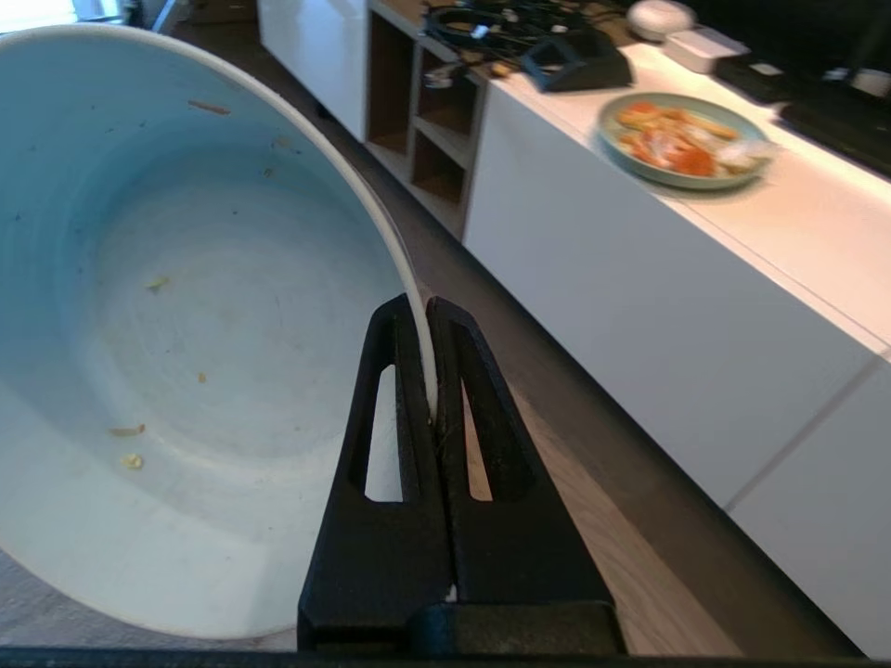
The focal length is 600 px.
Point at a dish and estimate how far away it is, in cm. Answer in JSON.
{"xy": [679, 140], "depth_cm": 68.1}
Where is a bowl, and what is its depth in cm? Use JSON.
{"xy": [135, 263], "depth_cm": 16.6}
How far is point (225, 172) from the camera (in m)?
0.152
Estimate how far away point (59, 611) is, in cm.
73.3
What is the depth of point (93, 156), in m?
0.144
